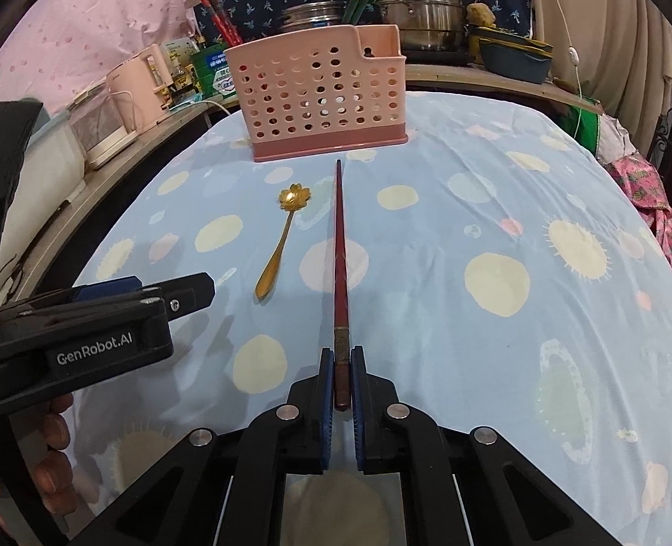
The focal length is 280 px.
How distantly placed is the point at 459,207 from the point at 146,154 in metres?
0.558

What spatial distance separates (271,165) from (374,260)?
0.188m

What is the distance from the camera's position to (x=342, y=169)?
0.265 metres

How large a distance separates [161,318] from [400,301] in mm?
123

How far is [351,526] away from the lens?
0.276ft

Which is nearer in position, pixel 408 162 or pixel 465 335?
pixel 465 335

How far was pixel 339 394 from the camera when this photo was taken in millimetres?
113

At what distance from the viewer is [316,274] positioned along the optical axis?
182mm

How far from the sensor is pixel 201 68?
0.580 m

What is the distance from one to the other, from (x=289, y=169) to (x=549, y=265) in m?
0.258

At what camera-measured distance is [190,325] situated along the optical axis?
0.170 meters

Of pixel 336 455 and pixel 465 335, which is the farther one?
pixel 465 335

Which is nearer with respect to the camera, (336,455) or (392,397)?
(392,397)

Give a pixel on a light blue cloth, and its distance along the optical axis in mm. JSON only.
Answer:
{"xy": [501, 200], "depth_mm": 205}

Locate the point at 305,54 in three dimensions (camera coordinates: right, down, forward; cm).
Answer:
(-3.2, -21.7, 21.6)

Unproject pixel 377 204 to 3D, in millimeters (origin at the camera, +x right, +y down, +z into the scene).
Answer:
(33, -55, 220)

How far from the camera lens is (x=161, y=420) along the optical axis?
127 millimetres

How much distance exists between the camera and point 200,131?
64.7cm
